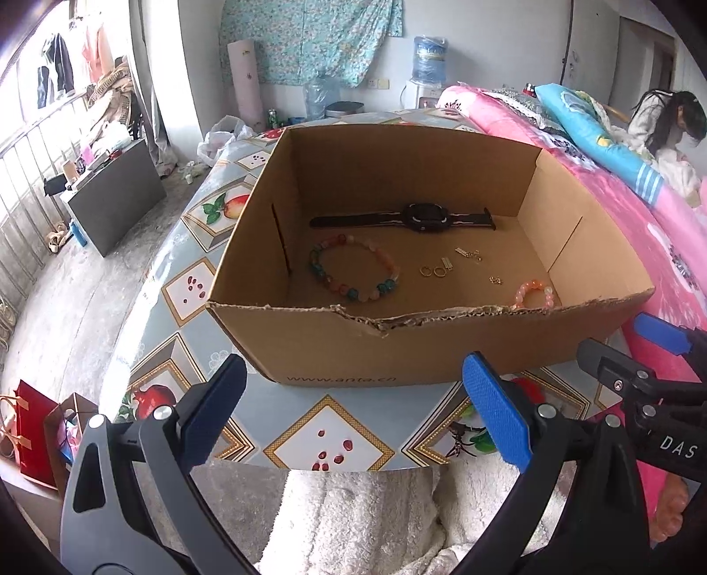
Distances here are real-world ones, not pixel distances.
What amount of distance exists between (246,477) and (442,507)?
548 millimetres

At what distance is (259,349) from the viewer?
5.50 inches

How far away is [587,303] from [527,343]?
4.7 cm

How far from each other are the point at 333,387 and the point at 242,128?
1771 millimetres

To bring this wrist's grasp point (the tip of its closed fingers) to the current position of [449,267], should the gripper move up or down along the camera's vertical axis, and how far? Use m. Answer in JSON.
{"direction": "up", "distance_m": 0.048}

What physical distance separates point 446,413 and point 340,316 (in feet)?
0.45

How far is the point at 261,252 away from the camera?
17.9 cm

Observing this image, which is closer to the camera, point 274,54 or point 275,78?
point 274,54

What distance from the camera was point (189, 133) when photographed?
135.9 cm

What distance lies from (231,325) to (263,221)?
8.8cm

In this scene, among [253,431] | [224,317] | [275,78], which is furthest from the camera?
[275,78]

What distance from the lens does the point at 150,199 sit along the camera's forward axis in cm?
118.9

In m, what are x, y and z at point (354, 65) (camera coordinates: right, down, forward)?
(-0.009, -1.626, 1.571)

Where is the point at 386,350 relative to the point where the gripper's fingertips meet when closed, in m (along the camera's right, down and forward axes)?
(0.016, 0.001, 0.005)

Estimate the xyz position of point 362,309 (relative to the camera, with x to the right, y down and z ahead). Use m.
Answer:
(0.006, 0.025, 0.239)

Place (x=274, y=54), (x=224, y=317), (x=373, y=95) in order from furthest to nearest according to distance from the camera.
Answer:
1. (x=373, y=95)
2. (x=274, y=54)
3. (x=224, y=317)

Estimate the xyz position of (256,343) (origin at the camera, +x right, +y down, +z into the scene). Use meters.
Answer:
(-0.052, 0.033, 0.134)

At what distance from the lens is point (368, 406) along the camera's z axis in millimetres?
186

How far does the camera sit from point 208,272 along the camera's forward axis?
26.8 centimetres

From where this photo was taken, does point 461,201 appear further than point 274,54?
No

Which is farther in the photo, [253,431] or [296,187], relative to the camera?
[296,187]

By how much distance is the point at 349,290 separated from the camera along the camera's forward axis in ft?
0.80

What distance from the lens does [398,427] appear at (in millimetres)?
175

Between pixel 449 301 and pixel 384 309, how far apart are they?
2.48 inches

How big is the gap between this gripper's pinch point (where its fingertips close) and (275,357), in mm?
49

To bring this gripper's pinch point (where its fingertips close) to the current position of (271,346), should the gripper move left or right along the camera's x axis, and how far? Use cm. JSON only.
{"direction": "left", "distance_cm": 4.4}

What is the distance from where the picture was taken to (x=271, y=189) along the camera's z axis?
0.20 meters
